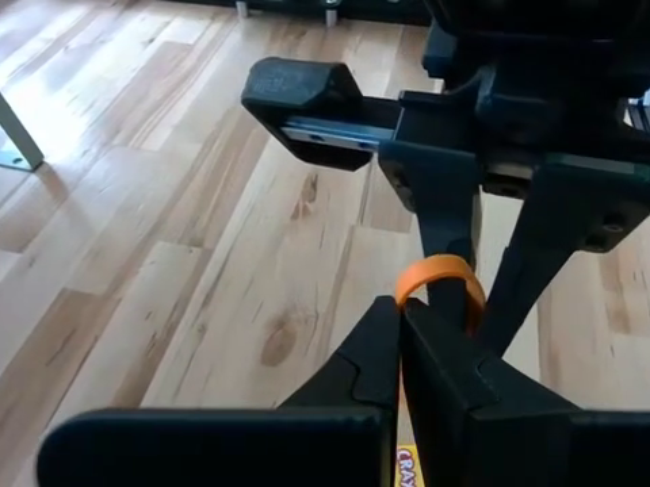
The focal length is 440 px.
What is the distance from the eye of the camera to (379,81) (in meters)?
0.437

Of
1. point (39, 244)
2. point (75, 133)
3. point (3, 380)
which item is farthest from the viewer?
point (75, 133)

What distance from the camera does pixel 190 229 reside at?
1.080ft

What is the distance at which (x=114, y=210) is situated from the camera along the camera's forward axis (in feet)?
1.129

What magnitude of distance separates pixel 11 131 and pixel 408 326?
378mm

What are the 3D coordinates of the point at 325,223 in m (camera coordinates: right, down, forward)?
(0.001, -0.014, 0.326)

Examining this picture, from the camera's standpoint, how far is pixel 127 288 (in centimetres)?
30.0

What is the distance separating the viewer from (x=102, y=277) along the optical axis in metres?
0.306

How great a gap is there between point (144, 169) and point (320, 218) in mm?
157

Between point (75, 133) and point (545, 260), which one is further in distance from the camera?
point (75, 133)

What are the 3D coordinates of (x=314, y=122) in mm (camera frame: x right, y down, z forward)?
(-3, -41, 151)

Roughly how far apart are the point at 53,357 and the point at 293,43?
1.252 feet

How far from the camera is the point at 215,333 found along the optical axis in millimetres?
276

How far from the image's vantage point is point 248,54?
0.475 metres

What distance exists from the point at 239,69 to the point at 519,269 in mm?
412

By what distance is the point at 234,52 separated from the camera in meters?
0.480

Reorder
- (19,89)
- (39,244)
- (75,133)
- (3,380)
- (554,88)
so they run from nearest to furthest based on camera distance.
1. (554,88)
2. (3,380)
3. (39,244)
4. (75,133)
5. (19,89)

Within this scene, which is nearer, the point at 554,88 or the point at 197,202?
the point at 554,88

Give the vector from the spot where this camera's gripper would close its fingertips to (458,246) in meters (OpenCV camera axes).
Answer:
(0.022, -0.019, 0.020)

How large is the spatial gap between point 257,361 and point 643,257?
0.897 ft

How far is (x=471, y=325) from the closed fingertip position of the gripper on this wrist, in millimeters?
31

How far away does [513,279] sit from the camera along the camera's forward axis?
0.394ft

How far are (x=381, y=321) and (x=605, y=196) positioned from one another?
0.225ft

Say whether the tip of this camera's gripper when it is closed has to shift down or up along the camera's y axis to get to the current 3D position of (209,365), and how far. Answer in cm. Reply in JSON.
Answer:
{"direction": "down", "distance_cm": 5.2}

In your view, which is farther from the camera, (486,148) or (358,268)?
(358,268)

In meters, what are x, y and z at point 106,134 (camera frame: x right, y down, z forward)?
(-0.193, -0.096, 0.400)

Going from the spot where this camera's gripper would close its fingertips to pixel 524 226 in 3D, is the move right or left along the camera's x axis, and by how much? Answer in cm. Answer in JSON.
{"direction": "right", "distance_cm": 3.8}
